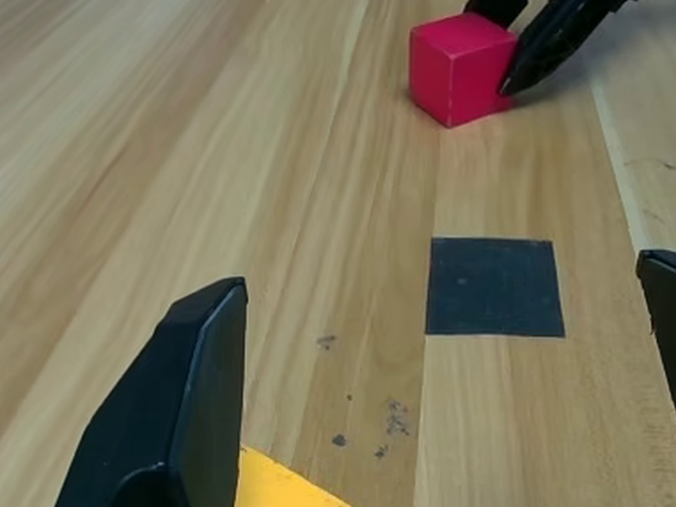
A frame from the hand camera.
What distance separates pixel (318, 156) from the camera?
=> 349 mm.
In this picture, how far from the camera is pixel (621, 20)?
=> 438 mm.
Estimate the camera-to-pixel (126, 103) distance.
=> 414 mm.
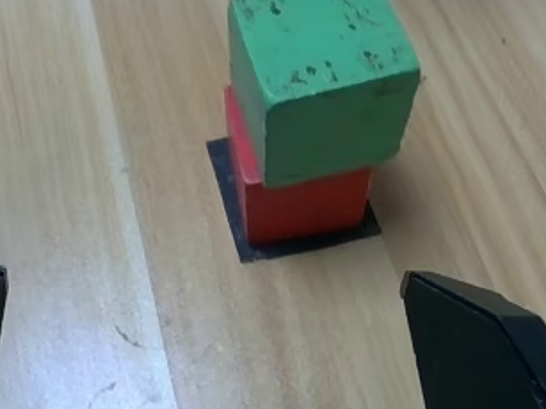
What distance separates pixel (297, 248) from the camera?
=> 244 mm.
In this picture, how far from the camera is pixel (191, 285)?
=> 236 mm.
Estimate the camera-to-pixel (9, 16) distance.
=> 304 mm.
